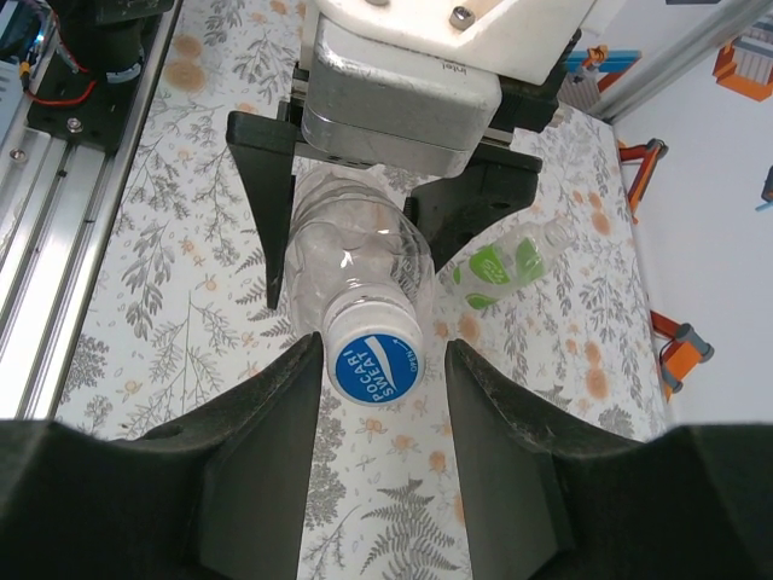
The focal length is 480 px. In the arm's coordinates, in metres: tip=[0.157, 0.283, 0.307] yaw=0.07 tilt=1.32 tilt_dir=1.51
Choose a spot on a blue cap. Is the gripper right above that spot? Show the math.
Blue cap: at (376, 364)
Going straight down, the gripper lands at: (383, 349)
Offset right in the picture ≈ -0.005 m
Offset up in the picture ≈ -0.007 m
Picture right, in the arm's axes = (cos(yaw), sin(yaw)) = (cos(0.07), sin(0.07)) = (0.998, 0.070)
Picture up, in the arm's axes = (-sin(yaw), cos(yaw)) = (-0.070, 0.998)
Move = offset right × picture right + offset up × picture up = -0.005 × (0.998, 0.070) + (-0.007) × (-0.070, 0.998) = (-0.005, -0.007) m
Target = tip + move = (0.157, 0.283) + (-0.005, -0.007) = (0.152, 0.276) m
Length of the move = √((-0.005)² + (-0.007)²) = 0.009 m
Lined up (within 0.02 m)? 0.009 < 0.02, so yes
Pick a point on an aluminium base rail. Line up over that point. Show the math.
Aluminium base rail: at (48, 218)
Going straight down, the gripper lands at: (383, 349)
Offset right in the picture ≈ -0.162 m
Offset up in the picture ≈ 0.167 m
Picture right, in the arm's axes = (cos(yaw), sin(yaw)) = (cos(0.07), sin(0.07)) = (0.998, 0.070)
Picture up, in the arm's axes = (-sin(yaw), cos(yaw)) = (-0.070, 0.998)
Move = offset right × picture right + offset up × picture up = -0.162 × (0.998, 0.070) + 0.167 × (-0.070, 0.998) = (-0.173, 0.155) m
Target = tip + move = (0.157, 0.283) + (-0.173, 0.155) = (-0.016, 0.438) m
Length of the move = √((-0.173)² + 0.155²) = 0.232 m
Already lined up (within 0.02 m)? 0.232 ≥ 0.02, so no
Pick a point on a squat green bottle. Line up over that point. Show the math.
Squat green bottle: at (495, 270)
Going straight down, the gripper lands at: (383, 349)
Offset right in the picture ≈ 0.228 m
Offset up in the picture ≈ 0.168 m
Picture right, in the arm's axes = (cos(yaw), sin(yaw)) = (cos(0.07), sin(0.07)) = (0.998, 0.070)
Picture up, in the arm's axes = (-sin(yaw), cos(yaw)) = (-0.070, 0.998)
Move = offset right × picture right + offset up × picture up = 0.228 × (0.998, 0.070) + 0.168 × (-0.070, 0.998) = (0.216, 0.184) m
Target = tip + move = (0.157, 0.283) + (0.216, 0.184) = (0.373, 0.467) m
Length of the move = √(0.216² + 0.184²) = 0.284 m
Already lined up (within 0.02 m)? 0.284 ≥ 0.02, so no
